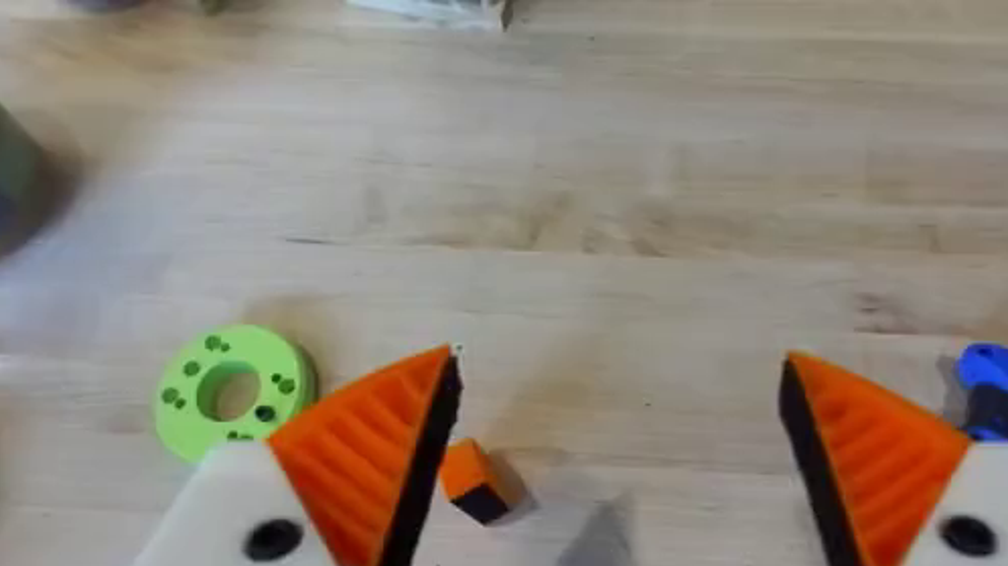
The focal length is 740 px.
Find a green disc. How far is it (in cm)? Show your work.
Position in the image: (236, 351)
Edges: (155, 414), (306, 360)
Size in pixels = sqrt((306 - 155)^2 + (414 - 360)^2) = 160 px
True size: about 9.0 cm
Depth = focal length * true size / size in pixels = 740 * 9.0 / 160 = 41.6 cm
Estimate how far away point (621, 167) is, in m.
0.499
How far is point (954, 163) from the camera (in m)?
0.490
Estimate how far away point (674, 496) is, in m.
0.420
